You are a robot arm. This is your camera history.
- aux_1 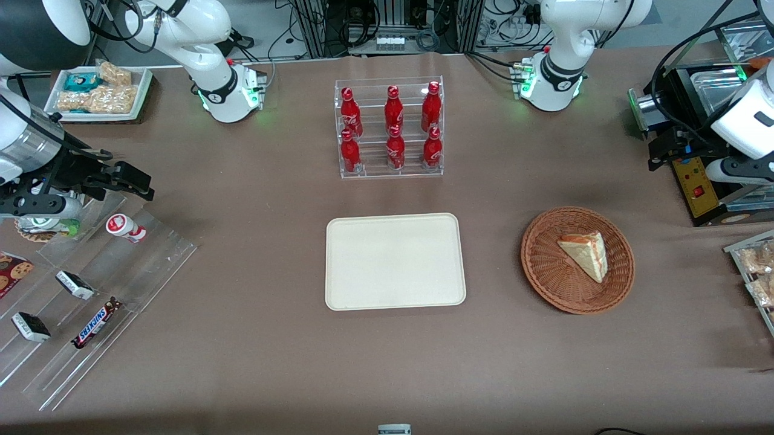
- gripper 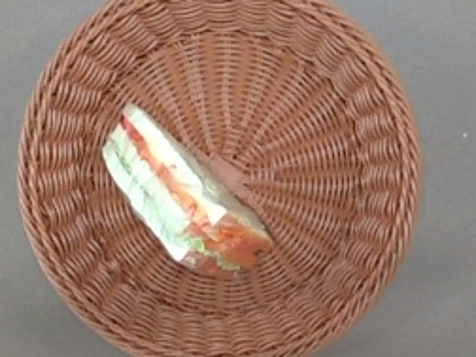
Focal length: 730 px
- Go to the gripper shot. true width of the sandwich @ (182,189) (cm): 5.3
